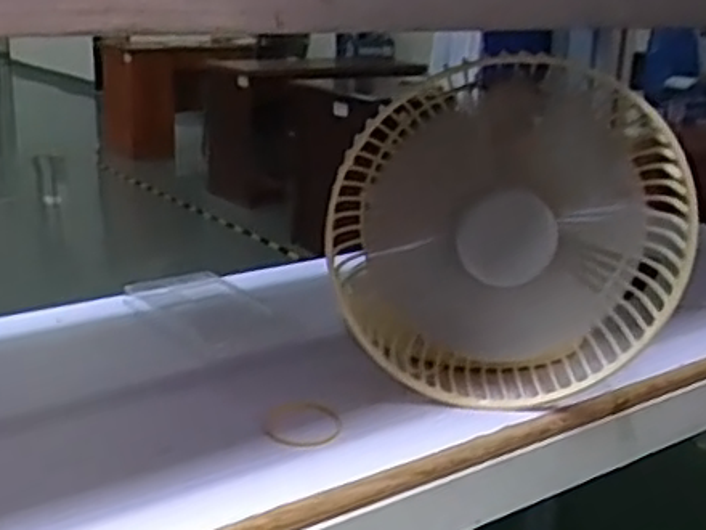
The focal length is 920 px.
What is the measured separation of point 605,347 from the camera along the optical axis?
543 millimetres

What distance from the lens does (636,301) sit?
53.2 centimetres

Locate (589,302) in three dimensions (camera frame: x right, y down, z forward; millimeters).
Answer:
(142, 23, 555)

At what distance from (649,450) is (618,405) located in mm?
59

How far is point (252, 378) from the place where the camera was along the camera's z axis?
1.914 ft

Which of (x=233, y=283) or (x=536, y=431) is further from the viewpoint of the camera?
(x=233, y=283)

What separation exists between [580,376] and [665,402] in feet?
0.313

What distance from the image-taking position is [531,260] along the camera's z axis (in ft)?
1.664

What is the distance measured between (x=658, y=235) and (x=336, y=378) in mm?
205

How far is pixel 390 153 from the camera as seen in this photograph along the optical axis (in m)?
0.516

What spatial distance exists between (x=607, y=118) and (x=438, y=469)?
21.1cm

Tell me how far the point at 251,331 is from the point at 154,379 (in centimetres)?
7.2

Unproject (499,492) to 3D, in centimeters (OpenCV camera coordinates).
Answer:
(8.3, 12.8, 52.0)

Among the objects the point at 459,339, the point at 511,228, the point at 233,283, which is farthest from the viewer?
the point at 233,283

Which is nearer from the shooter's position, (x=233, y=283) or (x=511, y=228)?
(x=511, y=228)

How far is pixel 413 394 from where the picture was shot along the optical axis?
1.767ft

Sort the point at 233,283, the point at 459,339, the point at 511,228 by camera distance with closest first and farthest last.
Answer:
1. the point at 511,228
2. the point at 459,339
3. the point at 233,283

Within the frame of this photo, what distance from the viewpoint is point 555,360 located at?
0.558 meters

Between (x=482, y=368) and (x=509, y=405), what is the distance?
0.040 meters

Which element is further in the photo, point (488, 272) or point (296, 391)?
point (296, 391)

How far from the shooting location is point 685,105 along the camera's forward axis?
2.781 meters

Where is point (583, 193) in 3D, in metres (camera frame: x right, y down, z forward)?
(0.133, -0.041, 0.535)

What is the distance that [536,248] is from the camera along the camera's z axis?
504 mm
